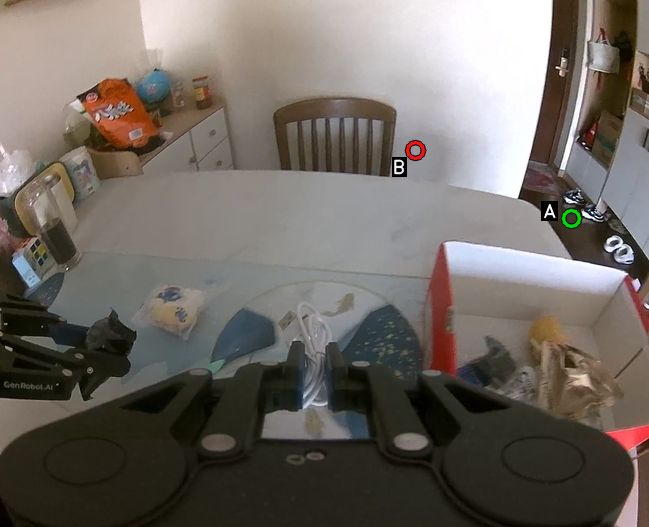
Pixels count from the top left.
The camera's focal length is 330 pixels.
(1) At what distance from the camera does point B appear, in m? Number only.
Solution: 1.254
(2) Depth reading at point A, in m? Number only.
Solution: 1.956
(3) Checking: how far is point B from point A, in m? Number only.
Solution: 1.676
